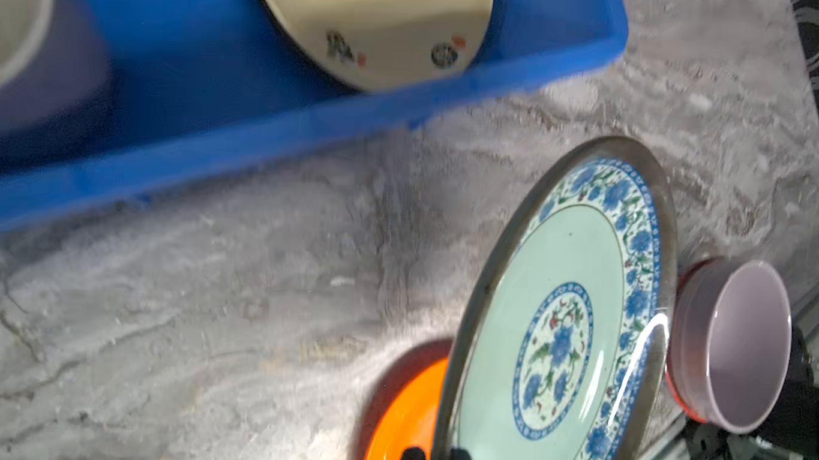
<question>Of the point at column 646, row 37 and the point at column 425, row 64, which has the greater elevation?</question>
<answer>the point at column 425, row 64</answer>
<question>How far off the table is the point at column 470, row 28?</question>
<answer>roughly 29 mm</answer>
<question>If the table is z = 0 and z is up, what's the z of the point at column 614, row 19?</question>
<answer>roughly 97 mm</answer>
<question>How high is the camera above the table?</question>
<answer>roughly 257 mm</answer>
